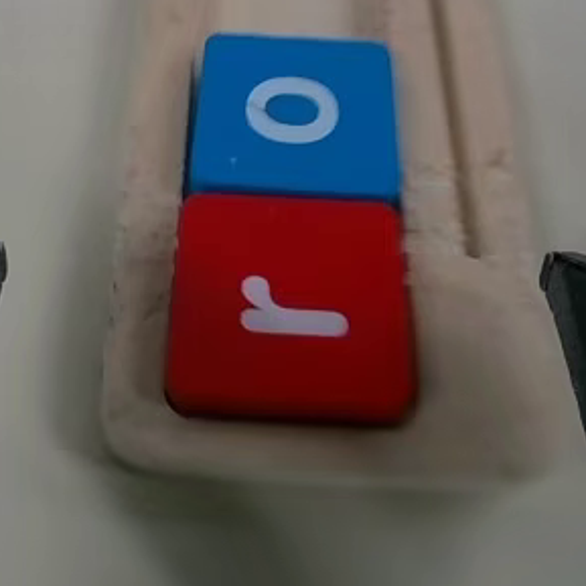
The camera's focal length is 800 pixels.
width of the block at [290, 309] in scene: 3.1 cm
